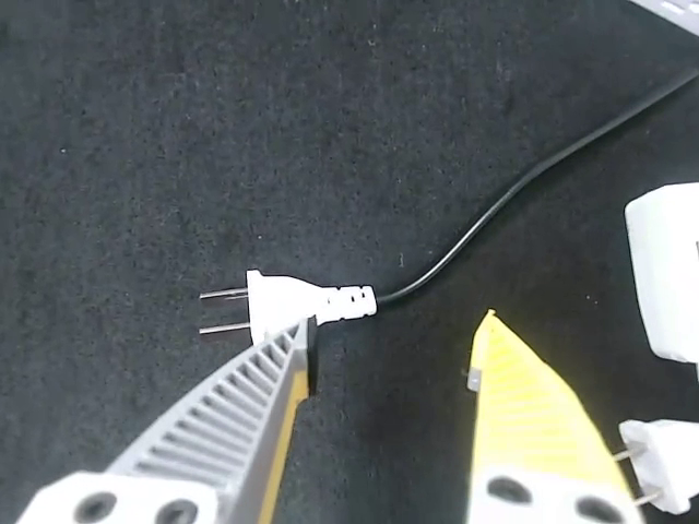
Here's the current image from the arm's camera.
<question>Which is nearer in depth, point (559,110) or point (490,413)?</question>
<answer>point (490,413)</answer>
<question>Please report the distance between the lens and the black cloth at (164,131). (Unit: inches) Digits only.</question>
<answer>6.7</answer>
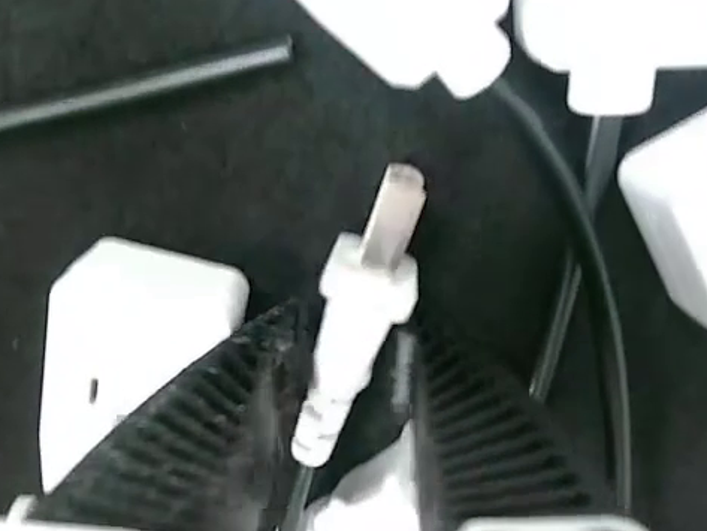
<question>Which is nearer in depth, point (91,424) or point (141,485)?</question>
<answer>point (141,485)</answer>
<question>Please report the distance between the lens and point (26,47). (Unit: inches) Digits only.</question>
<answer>4.3</answer>
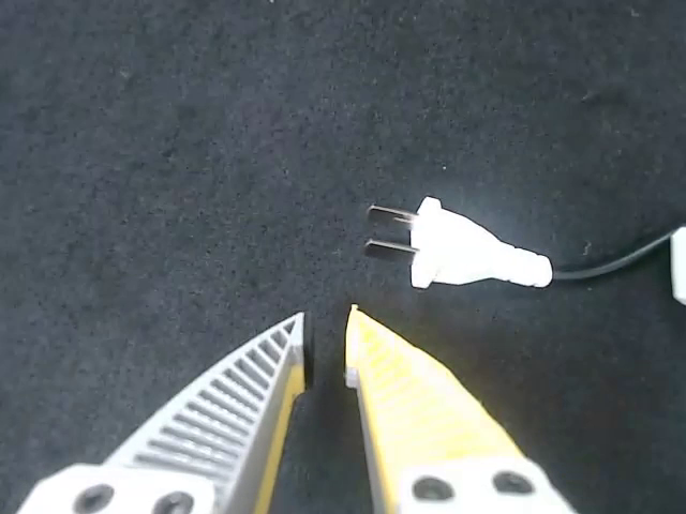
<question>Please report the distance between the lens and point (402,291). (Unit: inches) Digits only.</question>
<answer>5.6</answer>
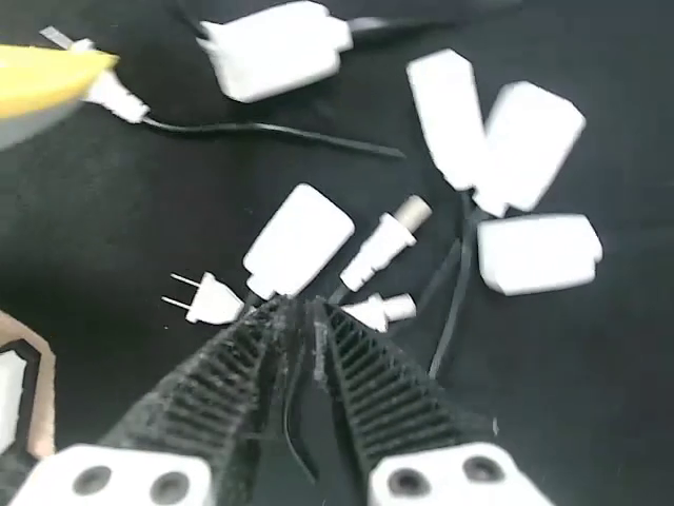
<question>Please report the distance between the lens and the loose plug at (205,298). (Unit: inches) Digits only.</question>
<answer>9.1</answer>
